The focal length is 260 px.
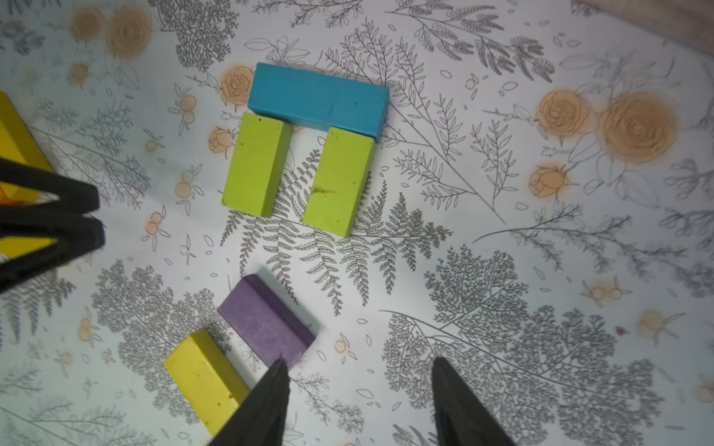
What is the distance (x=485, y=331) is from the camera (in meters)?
0.160

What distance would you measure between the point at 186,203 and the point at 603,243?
0.276 m

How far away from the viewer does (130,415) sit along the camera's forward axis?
7.59 inches

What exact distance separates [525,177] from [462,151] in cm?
4.0

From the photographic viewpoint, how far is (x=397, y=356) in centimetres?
16.7

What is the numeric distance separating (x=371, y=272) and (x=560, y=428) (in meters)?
0.138

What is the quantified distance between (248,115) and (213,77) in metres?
0.054

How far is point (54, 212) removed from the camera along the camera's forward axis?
0.118 m

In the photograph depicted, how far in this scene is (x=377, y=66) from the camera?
6.93 inches

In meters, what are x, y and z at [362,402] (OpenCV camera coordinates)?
(0.003, 0.109, 0.169)

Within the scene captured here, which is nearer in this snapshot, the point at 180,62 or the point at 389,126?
the point at 389,126

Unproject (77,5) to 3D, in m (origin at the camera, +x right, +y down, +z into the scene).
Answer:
(-0.230, -0.167, 0.214)

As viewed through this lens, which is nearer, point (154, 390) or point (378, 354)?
point (378, 354)

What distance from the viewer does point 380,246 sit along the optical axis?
6.73 inches

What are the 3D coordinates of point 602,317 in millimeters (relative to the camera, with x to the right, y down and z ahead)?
(142, 52, 151)

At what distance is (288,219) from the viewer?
181 mm

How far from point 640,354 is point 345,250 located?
7.05 inches

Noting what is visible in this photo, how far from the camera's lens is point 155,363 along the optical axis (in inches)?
7.54

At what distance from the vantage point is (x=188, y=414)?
0.187 m

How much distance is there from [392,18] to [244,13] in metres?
0.109
